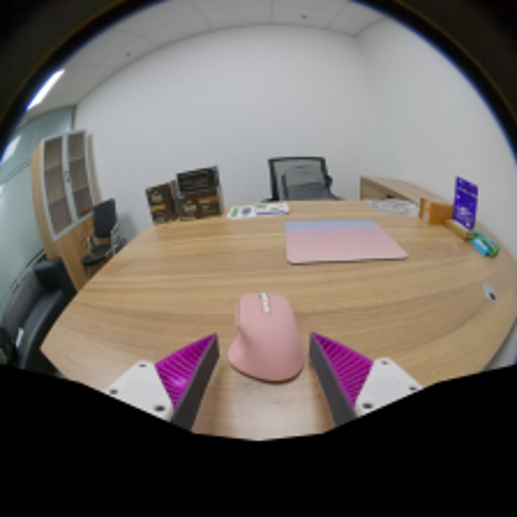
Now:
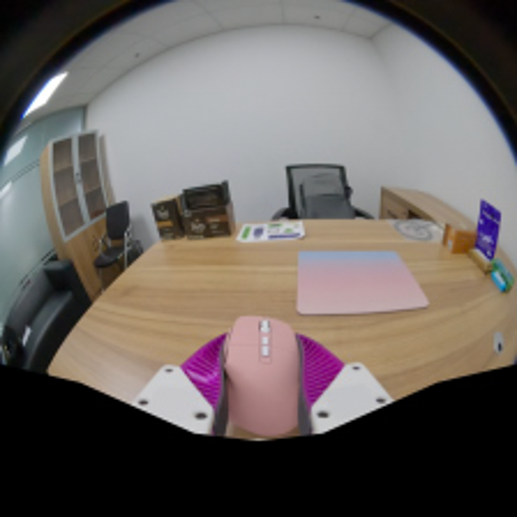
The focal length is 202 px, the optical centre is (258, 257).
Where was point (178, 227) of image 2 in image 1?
[171, 210]
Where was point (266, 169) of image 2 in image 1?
[249, 163]
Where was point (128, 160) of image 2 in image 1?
[114, 158]
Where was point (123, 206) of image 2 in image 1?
[110, 204]
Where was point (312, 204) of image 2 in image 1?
[294, 192]
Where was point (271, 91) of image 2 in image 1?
[254, 89]
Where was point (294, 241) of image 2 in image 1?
[280, 215]
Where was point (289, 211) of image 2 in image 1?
[272, 199]
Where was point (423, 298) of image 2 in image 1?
[402, 252]
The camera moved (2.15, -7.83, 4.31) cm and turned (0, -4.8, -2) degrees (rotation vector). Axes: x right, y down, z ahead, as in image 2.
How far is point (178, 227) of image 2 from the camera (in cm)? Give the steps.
In image 1: (171, 210)
Lens distortion: too large to triangulate
Estimated depth ~ 65.4 cm
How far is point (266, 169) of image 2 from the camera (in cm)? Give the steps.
In image 1: (249, 163)
Lens distortion: too large to triangulate
Estimated depth ~ 164.9 cm
